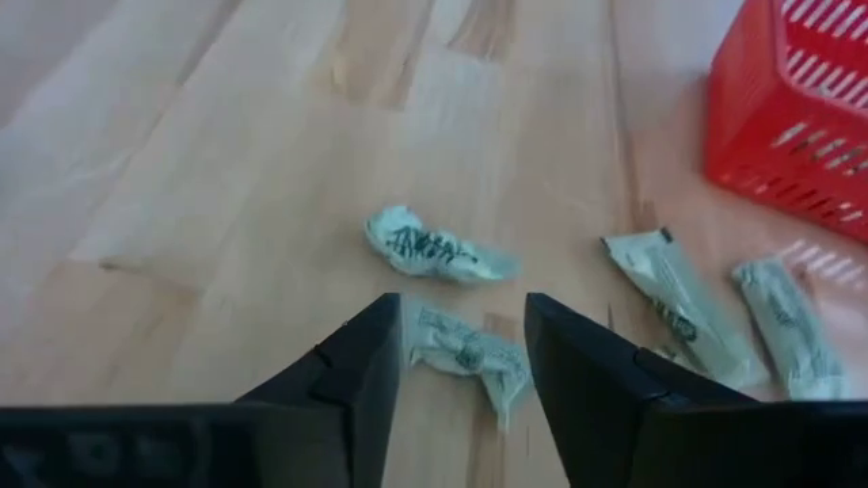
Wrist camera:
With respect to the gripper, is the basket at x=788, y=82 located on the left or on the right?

right

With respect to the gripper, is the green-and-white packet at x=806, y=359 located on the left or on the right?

right

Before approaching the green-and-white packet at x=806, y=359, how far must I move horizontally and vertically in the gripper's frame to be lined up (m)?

0.114 right, 0.032 down

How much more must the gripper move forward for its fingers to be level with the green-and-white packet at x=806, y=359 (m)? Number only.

0.027

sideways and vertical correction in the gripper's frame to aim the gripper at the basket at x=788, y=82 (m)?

0.106 right, 0.054 up

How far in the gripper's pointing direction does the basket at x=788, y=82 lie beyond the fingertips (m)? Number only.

0.056

